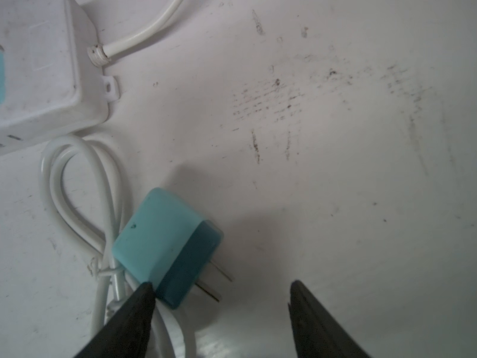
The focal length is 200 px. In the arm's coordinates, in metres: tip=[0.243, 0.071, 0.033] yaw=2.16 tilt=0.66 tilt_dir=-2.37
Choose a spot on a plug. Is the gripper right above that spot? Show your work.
Plug: pixel (168, 240)
Going straight down, the gripper lands at: (225, 274)
Gap right in the image ≈ -0.027 m
Gap up in the image ≈ 0.021 m
Image right, in the arm's axes = (cos(yaw), sin(yaw)) = (cos(2.16), sin(2.16)) = (-0.556, 0.831)
Image up, in the arm's axes = (-sin(yaw), cos(yaw)) = (-0.831, -0.556)
Move = gap right × image right + gap up × image up = -0.027 × (-0.556, 0.831) + 0.021 × (-0.831, -0.556) = (-0.002, -0.034) m
Target = tip + move = (0.243, 0.071) + (-0.002, -0.034) = (0.241, 0.037) m
Distance to move = √((-0.002)² + (-0.034)²) = 0.034 m
Lined up (within 0.02 m)? 0.034 ≥ 0.02, so no
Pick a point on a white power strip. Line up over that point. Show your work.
White power strip: pixel (23, 87)
Going straight down, the gripper lands at: (225, 274)
Gap right in the image ≈ -0.115 m
Gap up in the image ≈ 0.102 m
Image right, in the arm's axes = (cos(yaw), sin(yaw)) = (cos(2.16), sin(2.16)) = (-0.556, 0.831)
Image up, in the arm's axes = (-sin(yaw), cos(yaw)) = (-0.831, -0.556)
Move = gap right × image right + gap up × image up = -0.115 × (-0.556, 0.831) + 0.102 × (-0.831, -0.556) = (-0.021, -0.152) m
Target = tip + move = (0.243, 0.071) + (-0.021, -0.152) = (0.222, -0.081) m
Distance to move = √((-0.021)² + (-0.152)²) = 0.153 m
Lined up to begin with (within 0.02 m)? 0.153 ≥ 0.02, so no
